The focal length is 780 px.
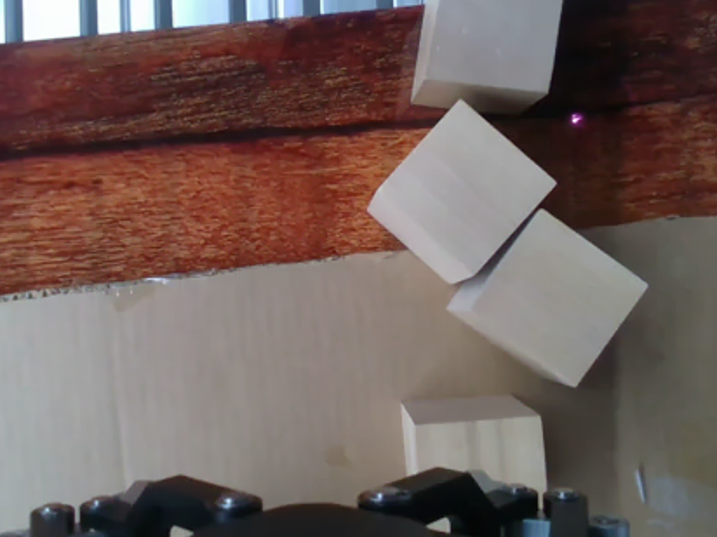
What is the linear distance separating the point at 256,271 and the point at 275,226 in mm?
27

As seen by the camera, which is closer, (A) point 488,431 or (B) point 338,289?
(A) point 488,431

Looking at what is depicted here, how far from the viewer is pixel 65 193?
1.364 ft

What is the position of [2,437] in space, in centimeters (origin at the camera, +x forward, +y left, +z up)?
(40.8, 18.7, -8.9)

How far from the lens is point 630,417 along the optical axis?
43.1cm

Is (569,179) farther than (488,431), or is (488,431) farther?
(569,179)

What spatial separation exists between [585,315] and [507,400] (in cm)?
7.0

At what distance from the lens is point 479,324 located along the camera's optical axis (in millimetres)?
383

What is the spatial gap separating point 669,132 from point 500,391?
169 mm

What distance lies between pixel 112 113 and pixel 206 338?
13.1 cm

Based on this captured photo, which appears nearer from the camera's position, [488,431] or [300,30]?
[488,431]

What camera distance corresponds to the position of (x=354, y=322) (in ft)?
1.380

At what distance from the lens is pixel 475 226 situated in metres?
0.367

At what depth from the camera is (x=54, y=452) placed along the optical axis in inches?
16.13

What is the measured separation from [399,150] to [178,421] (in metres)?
0.188

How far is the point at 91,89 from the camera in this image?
416 mm

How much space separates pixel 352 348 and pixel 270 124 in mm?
129

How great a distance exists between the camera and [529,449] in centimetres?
36.5

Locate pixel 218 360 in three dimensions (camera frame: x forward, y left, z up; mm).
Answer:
(416, 75, -49)

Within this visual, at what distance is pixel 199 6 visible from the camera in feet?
1.382

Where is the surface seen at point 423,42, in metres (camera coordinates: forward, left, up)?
(0.405, -0.033, 0.116)
